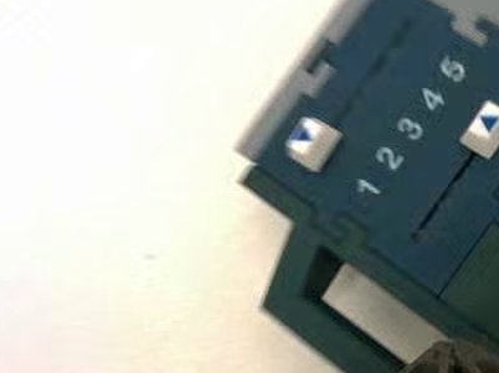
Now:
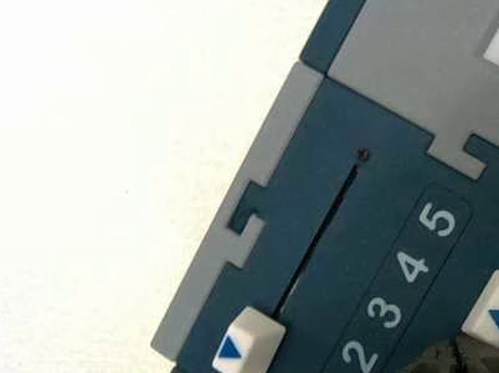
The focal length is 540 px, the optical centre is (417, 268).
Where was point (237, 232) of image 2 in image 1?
[313, 74]
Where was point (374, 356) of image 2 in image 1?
[400, 158]
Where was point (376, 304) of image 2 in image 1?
[405, 123]
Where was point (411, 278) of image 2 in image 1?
[431, 106]
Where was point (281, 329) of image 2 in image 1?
[339, 134]
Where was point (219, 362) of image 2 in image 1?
[290, 145]
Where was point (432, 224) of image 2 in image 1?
[450, 73]
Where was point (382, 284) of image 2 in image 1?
[411, 109]
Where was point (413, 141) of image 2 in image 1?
[442, 20]
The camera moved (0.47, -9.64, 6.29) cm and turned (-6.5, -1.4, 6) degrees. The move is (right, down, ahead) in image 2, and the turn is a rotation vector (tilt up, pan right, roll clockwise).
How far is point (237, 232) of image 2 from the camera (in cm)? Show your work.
Same point in image 1: (313, 74)
Lens distortion: small
With the camera's turn undone = (313, 74) rotated by (6.5, 1.4, -6) degrees = (298, 15)
Disparity in y = 15 - 232 = -217 px
Pixels from centre = 15 - 268 = -253 px
Depth = (focal length · move down - pixels from centre · move ahead) / disparity = (540 · (-9.64) - (-253) · 6.29) / (-217) = (-5205.6 - (-1591.37)) / (-217) = -3614.23 / (-217) = 16.7 cm
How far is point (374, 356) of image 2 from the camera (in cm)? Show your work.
Same point in image 1: (400, 158)
Lens distortion: small
With the camera's turn undone = (400, 158) rotated by (6.5, 1.4, -6) degrees = (398, 94)
Disparity in y = 94 - 356 = -262 px
Pixels from centre = 94 - 268 = -174 px
Depth = (focal length · move down - pixels from centre · move ahead) / disparity = (540 · (-9.64) - (-174) · 6.29) / (-262) = (-5205.6 - (-1094.46)) / (-262) = -4111.14 / (-262) = 15.7 cm
